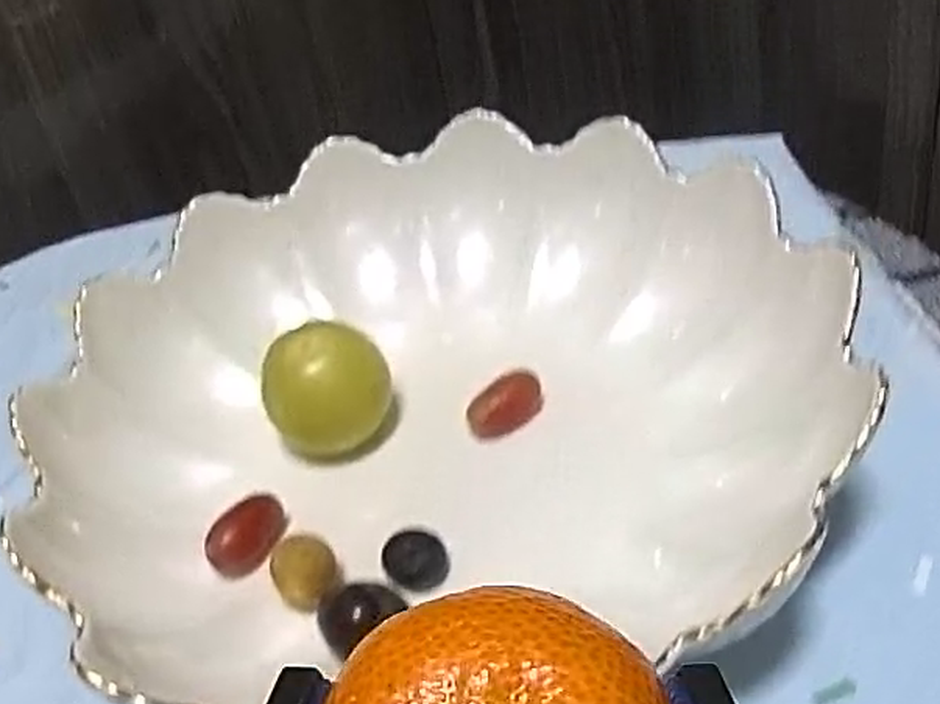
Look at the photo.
- Tell me the width of the green fruit in the real world. Use cm. Return JSON.
- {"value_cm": 4.6}
- For this image, determine the depth of the white scalloped bowl. Use cm. Return JSON.
- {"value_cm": 33.3}
- If I'm looking through this camera, how far away is the green fruit (cm)? Return JSON.
- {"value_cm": 33.0}
